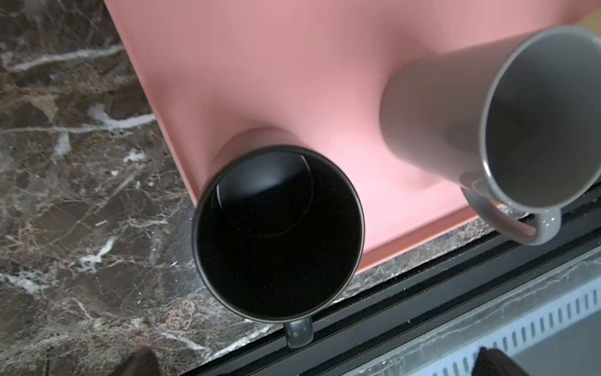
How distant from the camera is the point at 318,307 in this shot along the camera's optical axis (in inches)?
6.63

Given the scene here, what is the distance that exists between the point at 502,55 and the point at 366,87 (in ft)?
0.367

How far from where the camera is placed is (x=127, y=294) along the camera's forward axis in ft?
0.825

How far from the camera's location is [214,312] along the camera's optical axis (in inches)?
10.53

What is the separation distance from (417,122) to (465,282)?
0.177 m

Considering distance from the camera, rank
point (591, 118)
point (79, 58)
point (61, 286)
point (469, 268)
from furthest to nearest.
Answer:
point (469, 268) → point (61, 286) → point (79, 58) → point (591, 118)

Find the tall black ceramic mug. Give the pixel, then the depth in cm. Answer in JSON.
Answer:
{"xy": [278, 237], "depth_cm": 25.2}

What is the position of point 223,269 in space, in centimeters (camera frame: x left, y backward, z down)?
(3.9, -17.9, 3.9)

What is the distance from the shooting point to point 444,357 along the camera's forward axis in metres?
0.314

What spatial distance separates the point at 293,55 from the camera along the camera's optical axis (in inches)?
9.11

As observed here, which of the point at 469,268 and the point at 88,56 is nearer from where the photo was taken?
the point at 88,56

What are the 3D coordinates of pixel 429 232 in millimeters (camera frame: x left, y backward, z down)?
(-107, -273, 34)

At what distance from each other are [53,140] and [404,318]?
294mm

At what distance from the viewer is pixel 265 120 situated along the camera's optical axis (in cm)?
23.8

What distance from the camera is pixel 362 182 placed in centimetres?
26.1

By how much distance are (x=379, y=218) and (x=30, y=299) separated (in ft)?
0.831

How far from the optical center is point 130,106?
0.733ft

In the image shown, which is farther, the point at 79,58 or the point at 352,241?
the point at 79,58
